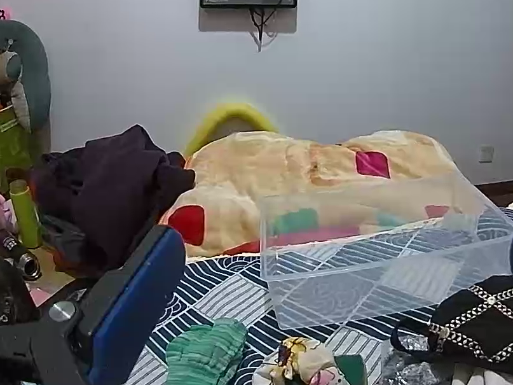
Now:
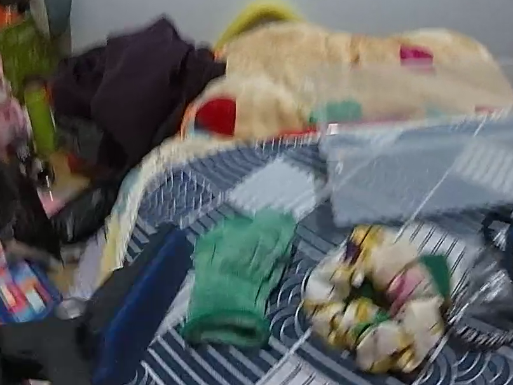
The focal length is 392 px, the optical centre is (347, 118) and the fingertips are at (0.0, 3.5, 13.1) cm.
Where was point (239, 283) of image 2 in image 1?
[201, 376]
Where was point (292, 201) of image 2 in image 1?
[244, 312]
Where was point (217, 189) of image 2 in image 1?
[185, 299]
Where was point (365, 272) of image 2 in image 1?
[293, 370]
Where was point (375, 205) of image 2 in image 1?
[312, 315]
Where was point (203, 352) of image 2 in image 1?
out of view
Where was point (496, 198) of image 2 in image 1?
[419, 304]
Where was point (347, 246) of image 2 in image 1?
[280, 351]
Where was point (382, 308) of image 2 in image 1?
out of view
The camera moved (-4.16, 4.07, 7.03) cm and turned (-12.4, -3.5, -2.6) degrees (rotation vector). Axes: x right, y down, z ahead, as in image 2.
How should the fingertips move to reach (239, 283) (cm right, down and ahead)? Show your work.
Match in image 1: (201, 376)
Lens distortion: too large to triangulate
Estimated depth ≈ 22.5 cm
Right of the camera ≈ -6.9 cm
Down from the camera ≈ 10.4 cm
From the fingertips = (right, down, depth) - fingertips = (-6.9, 10.4, 22.5) - (0.0, 3.5, 13.1) = (-6.9, 6.9, 9.4) cm
If I closed now, would that point be between the fingertips? no
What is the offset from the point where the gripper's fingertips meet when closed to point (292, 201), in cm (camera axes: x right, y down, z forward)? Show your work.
Match in image 1: (244, 312)
Lens distortion: too large to triangulate
Estimated depth ≈ 32.6 cm
Right of the camera ≈ -4.7 cm
Down from the camera ≈ 7.1 cm
From the fingertips = (right, down, depth) - fingertips = (-4.7, 7.1, 32.6) - (0.0, 3.5, 13.1) = (-4.7, 3.6, 19.5) cm
If I closed now, would that point be between the fingertips? no
